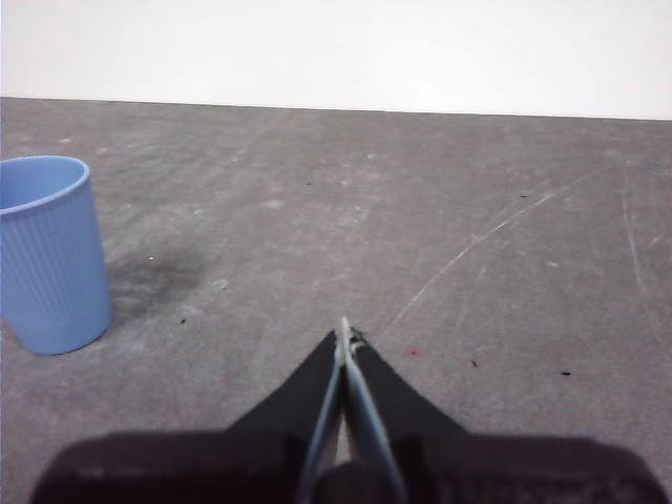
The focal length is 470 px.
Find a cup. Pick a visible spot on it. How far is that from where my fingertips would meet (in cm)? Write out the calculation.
Where the fingertips would meet: at (343, 341), depth ≈ 13.4 cm
Cup: at (55, 291), depth ≈ 27.6 cm
Ahead = object depth − fingertip depth = 27.6 − 13.4 = 14.2 cm
Right of the fingertips ≈ -16.8 cm
Down from the fingertips ≈ -0.2 cm
Distance = √(ahead² + right² + down²) = √(14.2² + (-16.8)² + (-0.2)²) = 22.0 cm
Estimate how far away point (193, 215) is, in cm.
45.9
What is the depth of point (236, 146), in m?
0.621
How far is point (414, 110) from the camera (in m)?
0.735
